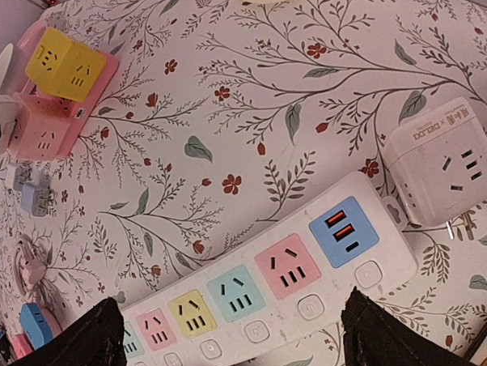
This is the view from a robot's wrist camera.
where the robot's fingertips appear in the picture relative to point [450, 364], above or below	above
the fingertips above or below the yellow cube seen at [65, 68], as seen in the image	below
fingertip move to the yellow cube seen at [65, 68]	left by 16.8cm / up by 8.5cm / forward by 19.6cm
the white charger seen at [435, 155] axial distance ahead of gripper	4.6cm
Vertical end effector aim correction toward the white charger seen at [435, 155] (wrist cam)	up
